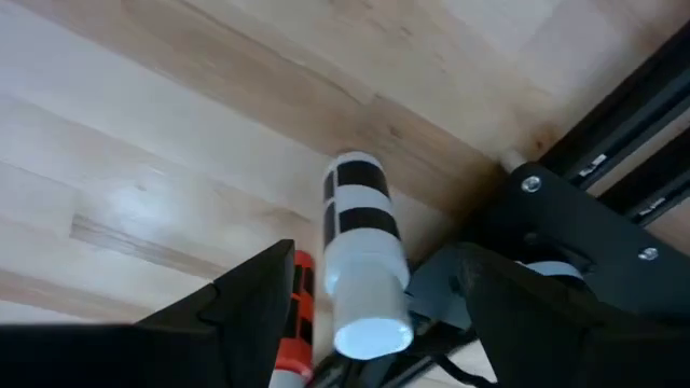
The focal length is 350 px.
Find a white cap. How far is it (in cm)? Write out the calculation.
Pixel: (374, 333)
Opposite edges: (356, 265), (378, 356)
Size in the image = sqrt((378 - 356)^2 + (356 - 265)^2) = 94 px
Actual size: about 3.3 cm
Distance from the camera = focal length * actual size / size in the image = 350 * 3.3 / 94 = 12.3 cm
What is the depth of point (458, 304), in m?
0.23
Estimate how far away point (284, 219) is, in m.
0.21
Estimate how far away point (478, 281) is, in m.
0.09
